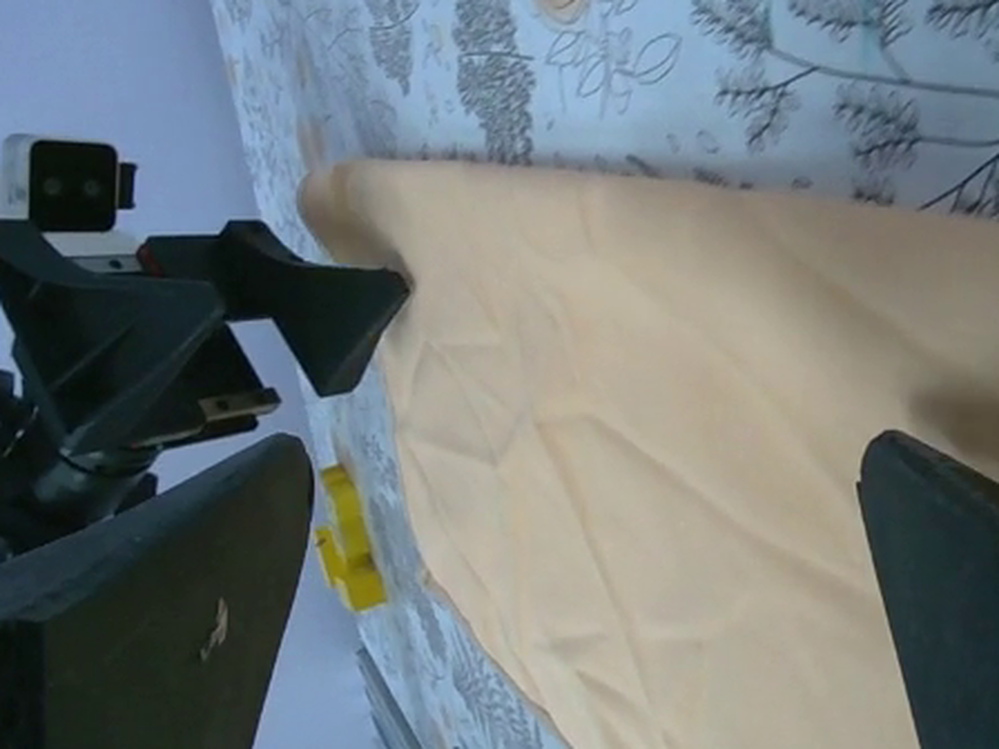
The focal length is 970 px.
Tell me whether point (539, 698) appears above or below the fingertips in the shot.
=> below
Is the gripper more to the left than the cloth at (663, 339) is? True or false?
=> true
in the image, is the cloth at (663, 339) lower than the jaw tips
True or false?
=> false
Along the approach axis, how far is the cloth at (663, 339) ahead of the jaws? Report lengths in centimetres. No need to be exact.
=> 6
